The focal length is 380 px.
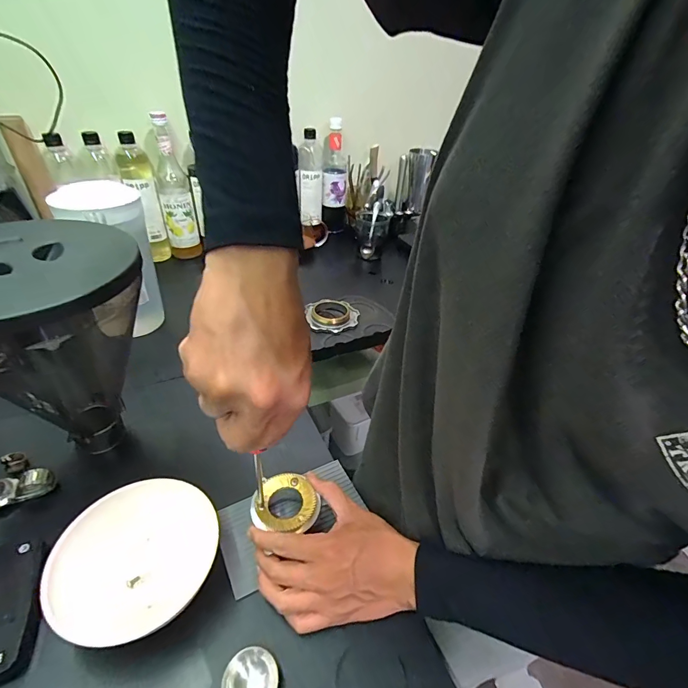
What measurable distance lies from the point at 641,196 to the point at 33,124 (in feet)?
3.245

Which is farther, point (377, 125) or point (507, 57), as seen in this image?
point (377, 125)

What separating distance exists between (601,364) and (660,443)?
4.6 centimetres

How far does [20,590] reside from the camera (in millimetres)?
352

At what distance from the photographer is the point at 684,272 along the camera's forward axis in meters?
0.145

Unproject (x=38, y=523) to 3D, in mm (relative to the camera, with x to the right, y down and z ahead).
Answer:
(-339, 199, 421)

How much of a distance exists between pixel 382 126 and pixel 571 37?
1004mm

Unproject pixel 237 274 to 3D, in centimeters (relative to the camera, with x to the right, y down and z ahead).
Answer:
(-6.1, -4.0, 22.0)

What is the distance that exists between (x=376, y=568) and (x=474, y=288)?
0.916 feet

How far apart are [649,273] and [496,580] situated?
0.310 meters

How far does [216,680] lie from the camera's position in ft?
1.067

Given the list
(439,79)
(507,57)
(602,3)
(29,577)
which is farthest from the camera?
(439,79)

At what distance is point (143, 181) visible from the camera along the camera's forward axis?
82.8cm

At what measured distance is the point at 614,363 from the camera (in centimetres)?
17.4

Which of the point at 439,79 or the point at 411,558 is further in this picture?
the point at 439,79

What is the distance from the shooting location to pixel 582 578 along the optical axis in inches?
12.63

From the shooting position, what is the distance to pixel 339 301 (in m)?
0.821

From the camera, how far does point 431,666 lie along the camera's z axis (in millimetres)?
342

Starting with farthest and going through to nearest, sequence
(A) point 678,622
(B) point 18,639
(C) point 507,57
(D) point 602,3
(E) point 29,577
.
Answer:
(E) point 29,577 → (B) point 18,639 → (A) point 678,622 → (C) point 507,57 → (D) point 602,3

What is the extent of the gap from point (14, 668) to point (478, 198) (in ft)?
1.640

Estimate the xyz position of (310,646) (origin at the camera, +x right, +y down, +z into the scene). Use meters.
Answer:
(-0.030, 0.277, 0.348)

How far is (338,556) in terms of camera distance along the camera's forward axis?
34.7cm

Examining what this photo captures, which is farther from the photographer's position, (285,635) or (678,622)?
(285,635)
